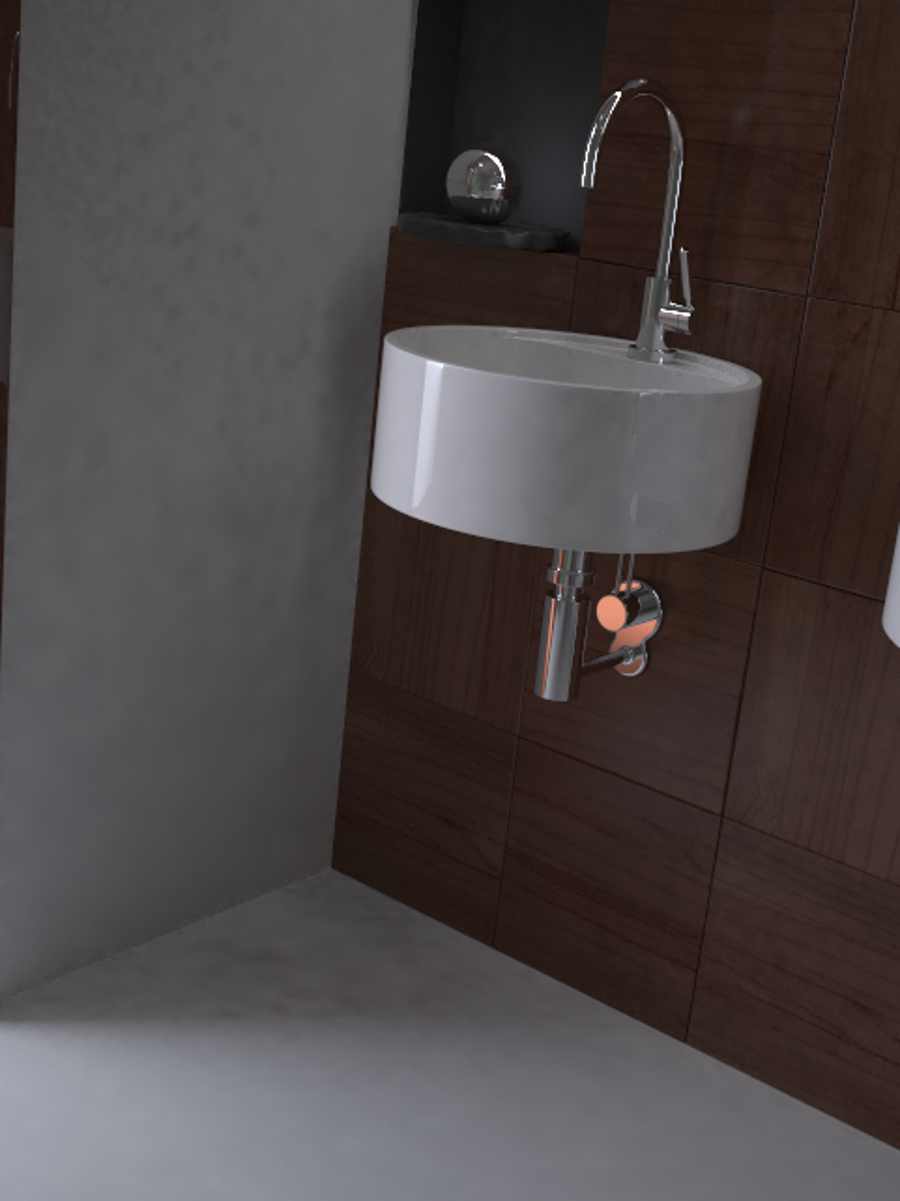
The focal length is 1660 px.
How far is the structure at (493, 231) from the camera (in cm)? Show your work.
Endpoints: (397, 222), (568, 243)
True size ≈ 22.2 cm
Size in the image = √((568 − 397)² + (243 − 222)²) = 172 px
Distance = focal length × true size ÷ size in the image = 1660 × 22.2 ÷ 172 = 214.3 cm
